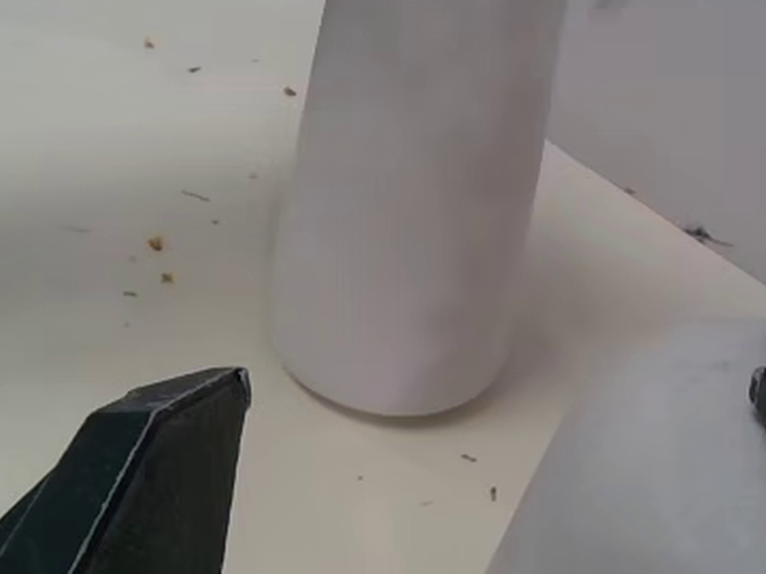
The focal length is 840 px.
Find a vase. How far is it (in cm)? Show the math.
Location: (411, 196)
Edge pixels: (300, 131), (537, 173)
Span in pixels = sqrt((537 - 300)^2 + (173 - 131)^2) = 241 px
Real span ≈ 6.7 cm
Distance = focal length * real span / span in pixels = 840 * 6.7 / 241 = 23.4 cm
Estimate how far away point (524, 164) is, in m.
0.232
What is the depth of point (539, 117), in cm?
22.8
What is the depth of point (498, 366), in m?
0.281
